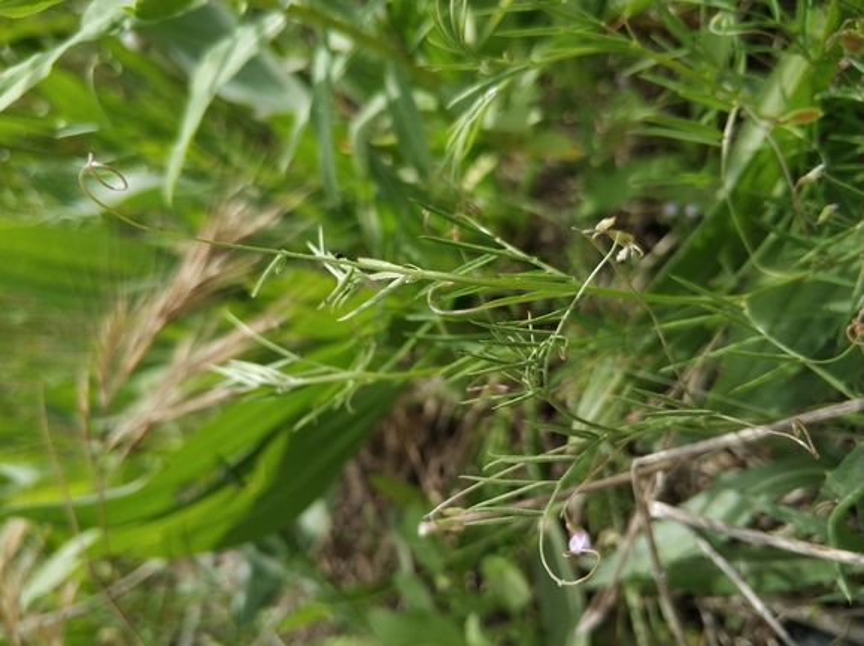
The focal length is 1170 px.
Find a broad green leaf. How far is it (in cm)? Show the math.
Position in the image: (263, 484)
Opposite edges: (114, 552), (397, 391)
Size in the image = sqrt((397 - 114)**2 + (552 - 391)**2) = 326 px
True size ~ 8.8 cm
Depth = focal length * true size / size in the image = 1170 * 8.8 / 326 = 31.6 cm
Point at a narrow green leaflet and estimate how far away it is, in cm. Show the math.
Position in the image: (215, 79)
Opposite edges: (164, 191), (267, 14)
Size in the image = sqrt((267 - 164)**2 + (191 - 14)**2) = 205 px
True size ~ 4.8 cm
Depth = focal length * true size / size in the image = 1170 * 4.8 / 205 = 27.4 cm
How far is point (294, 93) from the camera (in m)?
0.335
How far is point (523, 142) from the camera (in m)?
0.304
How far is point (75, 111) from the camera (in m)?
0.330
